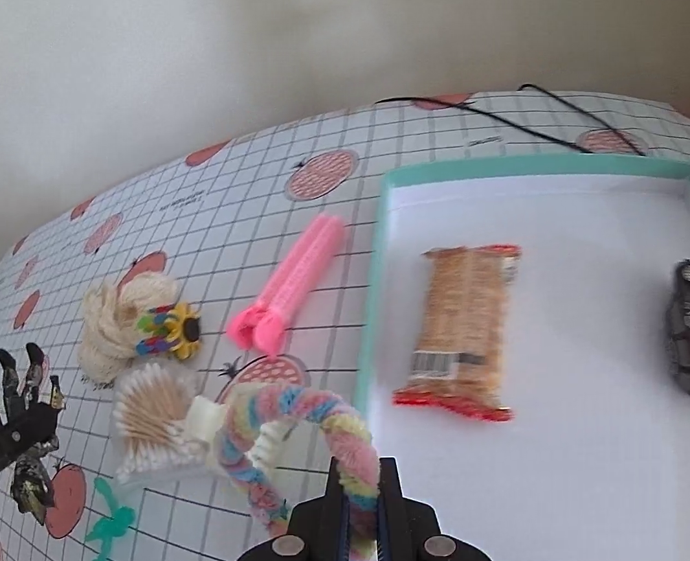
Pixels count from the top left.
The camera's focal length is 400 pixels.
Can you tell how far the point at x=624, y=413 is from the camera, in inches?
approx. 5.9 in
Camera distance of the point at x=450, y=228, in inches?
approx. 10.0 in
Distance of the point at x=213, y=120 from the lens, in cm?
approx. 53.3 cm
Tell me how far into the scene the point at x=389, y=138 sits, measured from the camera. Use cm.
approx. 35.9 cm
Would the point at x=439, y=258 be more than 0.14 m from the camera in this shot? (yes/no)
yes
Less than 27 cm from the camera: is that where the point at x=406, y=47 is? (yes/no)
no
